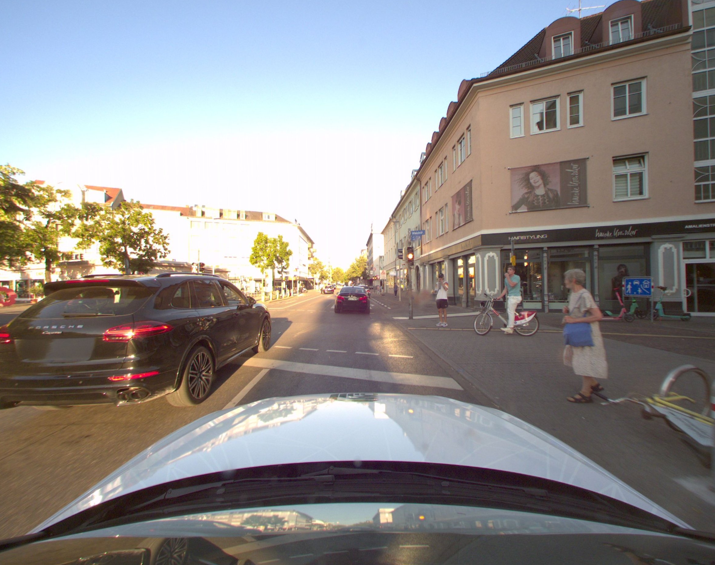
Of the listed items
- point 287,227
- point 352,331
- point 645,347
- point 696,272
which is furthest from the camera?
point 287,227

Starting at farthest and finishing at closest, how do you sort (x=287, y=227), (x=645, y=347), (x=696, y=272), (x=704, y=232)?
(x=287, y=227) → (x=696, y=272) → (x=704, y=232) → (x=645, y=347)

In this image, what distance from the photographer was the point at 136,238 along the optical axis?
2102cm

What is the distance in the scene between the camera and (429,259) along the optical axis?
78.8 ft

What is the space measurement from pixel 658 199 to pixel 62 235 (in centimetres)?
3938

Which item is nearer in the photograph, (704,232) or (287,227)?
(704,232)

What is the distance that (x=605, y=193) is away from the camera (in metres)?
13.0

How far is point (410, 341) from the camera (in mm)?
7557

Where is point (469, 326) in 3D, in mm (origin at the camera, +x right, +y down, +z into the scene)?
(3710, 1460, 10028)

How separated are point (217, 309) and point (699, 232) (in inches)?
687

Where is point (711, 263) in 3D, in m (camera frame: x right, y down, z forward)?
(14.57, -0.79, 12.64)

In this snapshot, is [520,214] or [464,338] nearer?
[464,338]

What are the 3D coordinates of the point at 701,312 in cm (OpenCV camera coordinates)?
(1358, 119, 1213)

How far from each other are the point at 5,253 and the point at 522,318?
679 inches

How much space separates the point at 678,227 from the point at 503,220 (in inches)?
247

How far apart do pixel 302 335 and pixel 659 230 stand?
14.8m

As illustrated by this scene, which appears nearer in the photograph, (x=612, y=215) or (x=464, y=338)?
(x=464, y=338)

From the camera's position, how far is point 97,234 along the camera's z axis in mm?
20427

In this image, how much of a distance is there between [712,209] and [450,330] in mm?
11971

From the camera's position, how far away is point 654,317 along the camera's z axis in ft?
36.3

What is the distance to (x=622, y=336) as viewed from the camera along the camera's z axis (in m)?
7.79

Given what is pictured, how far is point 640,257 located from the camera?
12839 millimetres

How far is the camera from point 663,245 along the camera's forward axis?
40.6 ft
